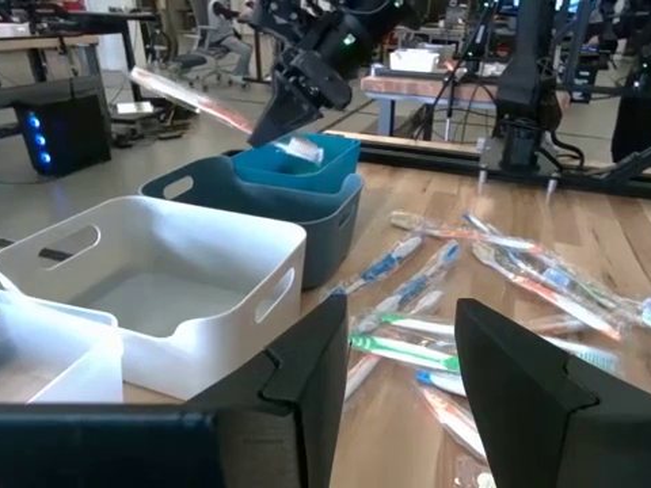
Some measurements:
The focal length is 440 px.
Q1. How far from the spot at (x=125, y=368) is the spot at (x=109, y=395)?
1: 4.1 centimeters
2: 2.8 centimeters
3: 6.2 centimeters
4: 9.3 centimeters
A1. 2

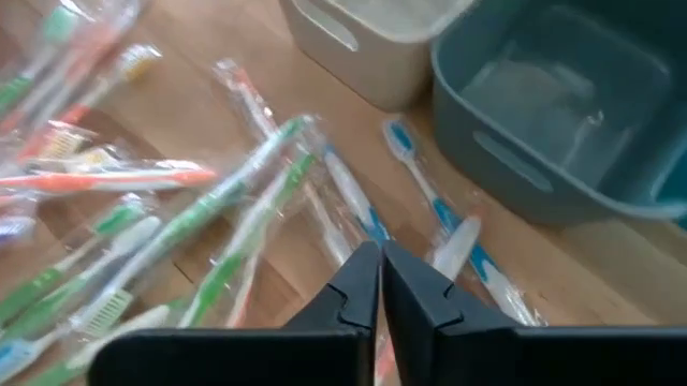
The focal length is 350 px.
Q2. How far from the spot at (x=340, y=173) is the spot at (x=599, y=301)?
1: 17.9 centimeters
2: 9.1 centimeters
3: 2.4 centimeters
4: 4.6 centimeters
A2. 1

